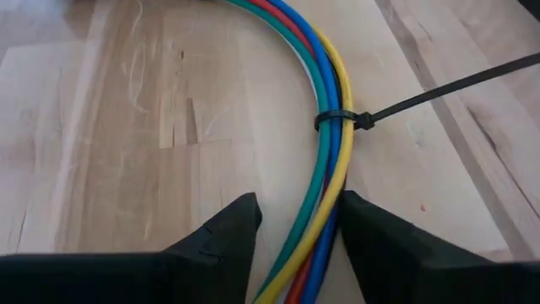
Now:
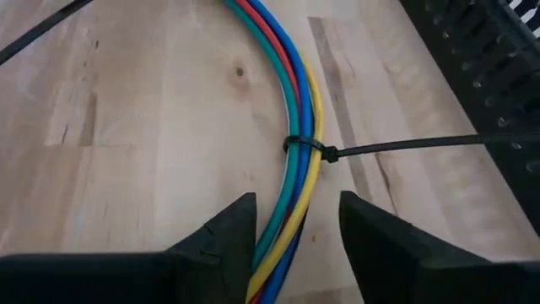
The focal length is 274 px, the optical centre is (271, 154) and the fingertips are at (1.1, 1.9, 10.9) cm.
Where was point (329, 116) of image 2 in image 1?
[411, 86]
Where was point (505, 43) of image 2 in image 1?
out of view
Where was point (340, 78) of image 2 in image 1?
[416, 44]
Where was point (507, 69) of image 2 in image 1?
out of view
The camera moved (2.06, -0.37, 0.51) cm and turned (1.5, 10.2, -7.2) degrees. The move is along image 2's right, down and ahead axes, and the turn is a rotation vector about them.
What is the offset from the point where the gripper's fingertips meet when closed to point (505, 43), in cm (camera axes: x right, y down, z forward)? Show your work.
Match in image 1: out of view, so can't triangulate
Estimated depth: about 15.4 cm
Right of the camera: about 13.4 cm
Down from the camera: about -6.3 cm
From the fingertips = (right, down, depth) - fingertips = (13.4, -6.3, 15.4) - (1.1, 1.9, 10.9) = (12.3, -8.2, 4.5) cm
Would the fingertips close on that exact spot? no
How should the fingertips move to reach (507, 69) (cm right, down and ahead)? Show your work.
Match in image 1: out of view, so can't triangulate
Estimated depth: about 15.5 cm
Right of the camera: about 13.6 cm
Down from the camera: about -4.9 cm
From the fingertips = (right, down, depth) - fingertips = (13.6, -4.9, 15.5) - (1.1, 1.9, 10.9) = (12.5, -6.8, 4.6) cm
Would the fingertips close on that exact spot? no
